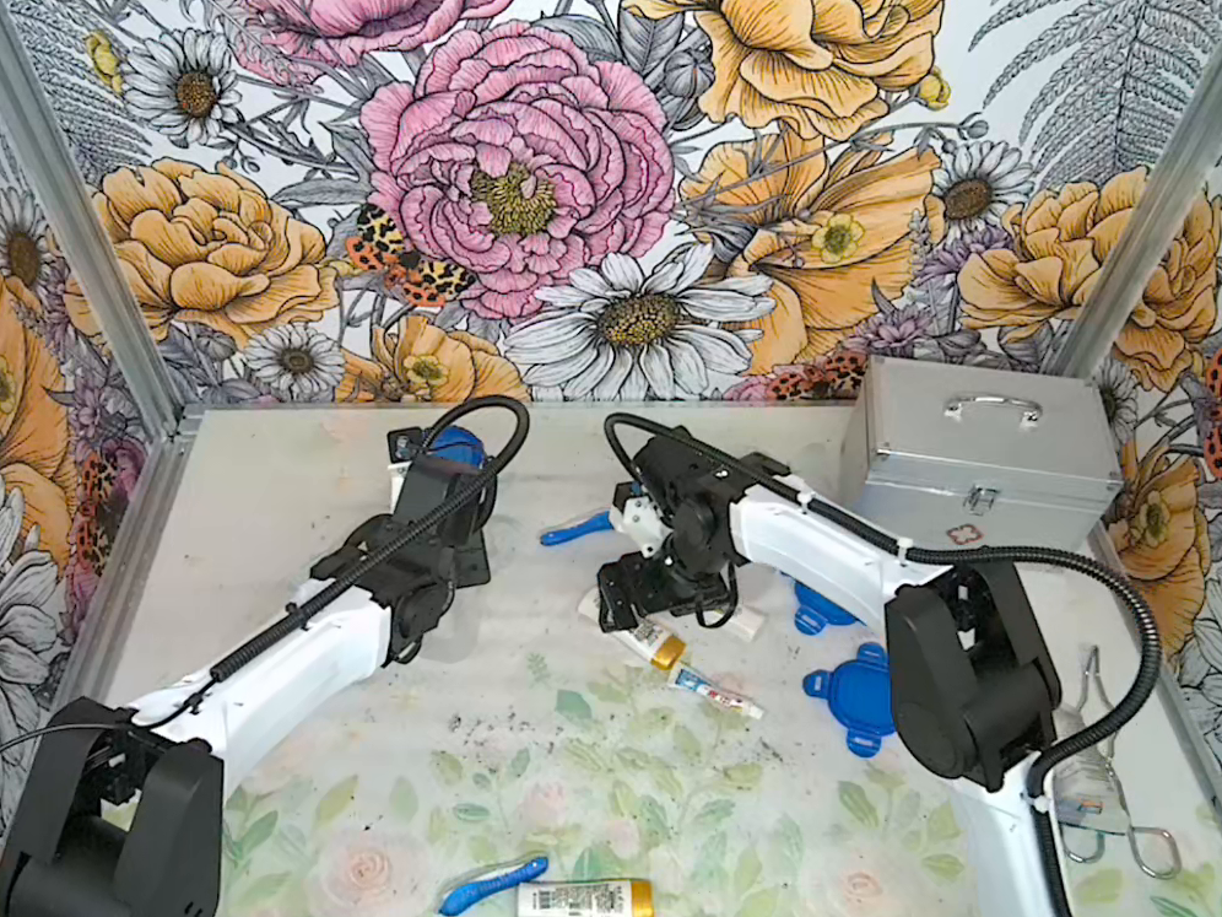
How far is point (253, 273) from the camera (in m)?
1.117
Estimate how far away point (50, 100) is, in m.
0.949
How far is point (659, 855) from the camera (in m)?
0.868
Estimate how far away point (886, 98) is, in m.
0.958
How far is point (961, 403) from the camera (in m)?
1.007
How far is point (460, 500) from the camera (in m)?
0.713
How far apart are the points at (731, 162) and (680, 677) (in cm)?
55.6
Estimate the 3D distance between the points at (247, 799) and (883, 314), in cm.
91.2
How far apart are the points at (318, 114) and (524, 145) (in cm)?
21.5
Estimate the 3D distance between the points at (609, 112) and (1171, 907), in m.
0.923
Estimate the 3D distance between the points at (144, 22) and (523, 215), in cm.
41.2
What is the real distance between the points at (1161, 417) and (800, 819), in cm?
62.8
